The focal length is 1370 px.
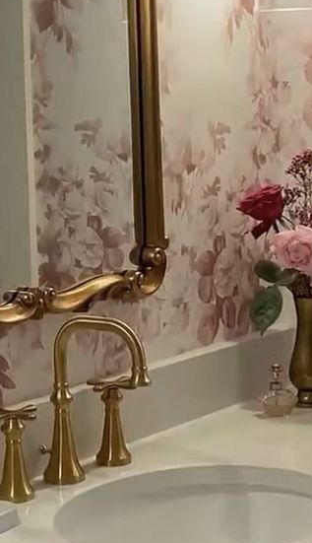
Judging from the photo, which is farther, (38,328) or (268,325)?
(268,325)

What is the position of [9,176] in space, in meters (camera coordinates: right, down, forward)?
(-0.20, -0.13, 1.85)

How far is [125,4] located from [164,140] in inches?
9.4

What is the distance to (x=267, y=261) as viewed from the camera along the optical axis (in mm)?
2294

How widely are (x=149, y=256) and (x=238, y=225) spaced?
0.30 meters

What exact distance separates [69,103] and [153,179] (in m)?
0.21

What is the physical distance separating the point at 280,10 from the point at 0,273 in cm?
72

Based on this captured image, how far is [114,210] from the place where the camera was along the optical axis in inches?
81.2

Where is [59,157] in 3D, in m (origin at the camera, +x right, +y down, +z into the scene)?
(-0.14, -0.16, 1.96)

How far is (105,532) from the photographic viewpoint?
1.84m

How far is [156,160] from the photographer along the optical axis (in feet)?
6.93

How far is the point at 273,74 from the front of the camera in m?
2.44

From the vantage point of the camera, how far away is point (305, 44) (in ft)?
7.90

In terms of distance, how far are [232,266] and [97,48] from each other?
1.68 feet

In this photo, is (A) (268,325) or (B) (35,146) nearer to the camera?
(B) (35,146)

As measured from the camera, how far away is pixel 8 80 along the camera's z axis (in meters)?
1.84

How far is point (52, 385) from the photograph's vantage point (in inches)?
75.5

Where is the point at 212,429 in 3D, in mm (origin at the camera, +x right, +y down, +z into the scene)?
(87, 245, 2164)

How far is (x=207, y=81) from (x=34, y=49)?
459mm

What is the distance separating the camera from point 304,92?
242 centimetres
